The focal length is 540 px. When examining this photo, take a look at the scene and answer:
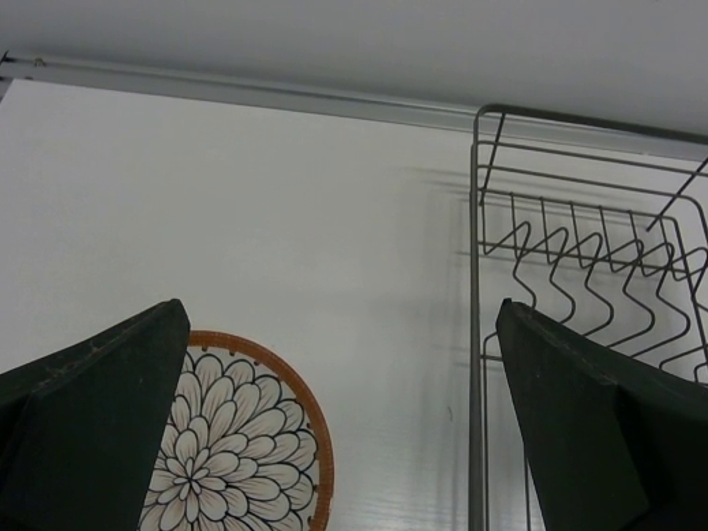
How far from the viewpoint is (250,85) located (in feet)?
1.92

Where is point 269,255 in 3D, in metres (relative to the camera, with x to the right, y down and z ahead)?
(-0.075, -0.009, 0.479)

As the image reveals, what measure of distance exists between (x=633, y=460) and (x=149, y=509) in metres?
0.37

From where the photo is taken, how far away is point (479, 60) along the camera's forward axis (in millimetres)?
582

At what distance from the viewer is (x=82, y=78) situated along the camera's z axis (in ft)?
1.86

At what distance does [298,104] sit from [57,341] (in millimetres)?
329

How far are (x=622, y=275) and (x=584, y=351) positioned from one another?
1.486ft

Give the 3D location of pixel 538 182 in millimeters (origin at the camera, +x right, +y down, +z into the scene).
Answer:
(192, -87, 549)

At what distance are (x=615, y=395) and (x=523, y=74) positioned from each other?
584 mm

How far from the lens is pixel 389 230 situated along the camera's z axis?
19.86 inches

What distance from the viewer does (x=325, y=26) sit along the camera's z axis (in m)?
0.56

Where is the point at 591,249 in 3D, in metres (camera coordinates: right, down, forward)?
(0.231, -0.016, 0.514)

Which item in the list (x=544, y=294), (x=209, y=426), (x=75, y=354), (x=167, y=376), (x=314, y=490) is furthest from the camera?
(x=544, y=294)

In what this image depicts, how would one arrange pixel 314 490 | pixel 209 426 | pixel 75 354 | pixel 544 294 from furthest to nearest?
pixel 544 294 → pixel 209 426 → pixel 314 490 → pixel 75 354

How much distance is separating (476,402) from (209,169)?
325mm

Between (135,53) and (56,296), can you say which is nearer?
(56,296)

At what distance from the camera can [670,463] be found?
0.07m

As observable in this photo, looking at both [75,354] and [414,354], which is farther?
[414,354]

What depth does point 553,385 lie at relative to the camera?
4.12 inches

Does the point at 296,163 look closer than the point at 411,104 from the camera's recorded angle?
Yes

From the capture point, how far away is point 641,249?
0.52 m

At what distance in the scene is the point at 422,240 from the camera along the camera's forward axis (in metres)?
0.50

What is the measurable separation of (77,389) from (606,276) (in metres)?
0.50
